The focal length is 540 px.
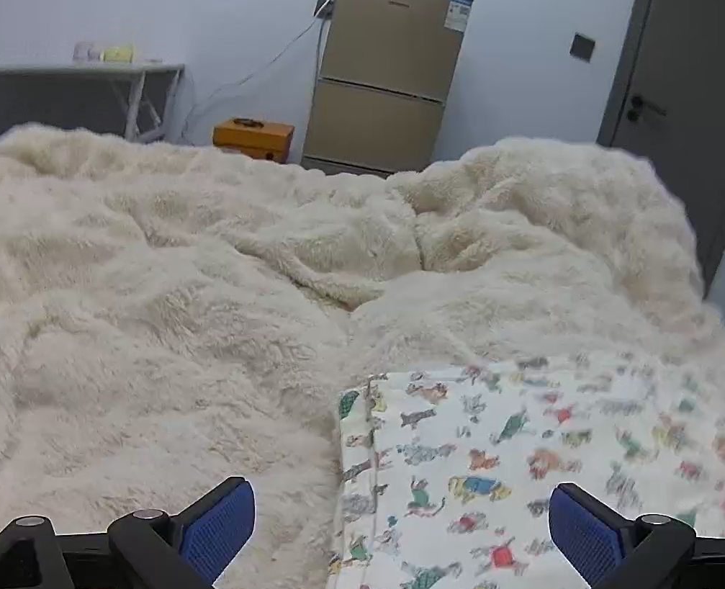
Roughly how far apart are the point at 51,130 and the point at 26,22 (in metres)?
1.238

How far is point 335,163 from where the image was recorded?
1.591m

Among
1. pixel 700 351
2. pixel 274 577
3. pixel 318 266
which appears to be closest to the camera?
pixel 274 577

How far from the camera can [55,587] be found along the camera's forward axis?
0.209 ft

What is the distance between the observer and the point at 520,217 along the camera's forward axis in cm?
66.1

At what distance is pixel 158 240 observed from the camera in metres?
0.659

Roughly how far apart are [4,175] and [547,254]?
908 millimetres

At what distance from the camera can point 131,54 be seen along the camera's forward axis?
63.56 inches

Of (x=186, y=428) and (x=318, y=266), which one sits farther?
(x=318, y=266)

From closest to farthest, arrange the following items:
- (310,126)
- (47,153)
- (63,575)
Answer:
(63,575) < (47,153) < (310,126)

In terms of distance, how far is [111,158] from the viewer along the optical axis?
0.981 m

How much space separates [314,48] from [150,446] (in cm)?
176.4

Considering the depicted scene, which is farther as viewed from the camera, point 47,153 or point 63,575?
point 47,153

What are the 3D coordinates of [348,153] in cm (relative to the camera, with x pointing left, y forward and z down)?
(4.6, 157.9, -41.9)

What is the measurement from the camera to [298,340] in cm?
49.4

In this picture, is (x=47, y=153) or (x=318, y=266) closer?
(x=318, y=266)

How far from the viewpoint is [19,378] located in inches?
14.15

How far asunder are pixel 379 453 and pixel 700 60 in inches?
90.32

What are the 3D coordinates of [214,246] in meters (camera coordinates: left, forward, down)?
(0.187, 0.673, -0.063)

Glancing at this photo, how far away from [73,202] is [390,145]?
104.0cm

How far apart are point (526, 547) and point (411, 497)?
6.9cm

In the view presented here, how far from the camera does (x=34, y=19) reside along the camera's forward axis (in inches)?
65.33

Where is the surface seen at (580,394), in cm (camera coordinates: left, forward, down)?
(-12.6, 29.1, 5.6)
